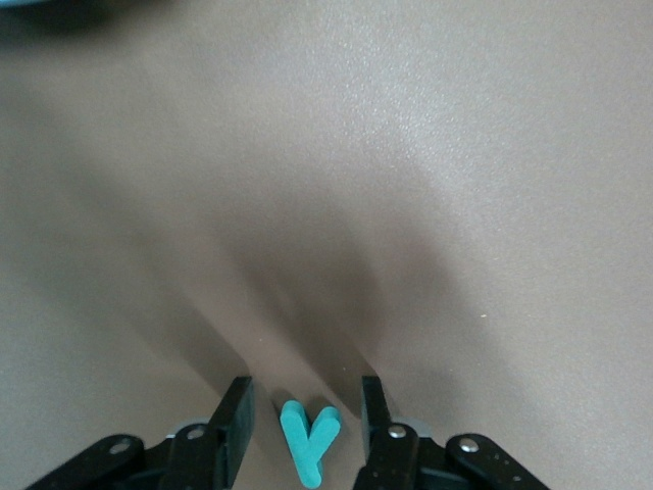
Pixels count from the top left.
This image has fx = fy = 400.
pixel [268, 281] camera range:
15 centimeters
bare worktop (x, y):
[388, 183]
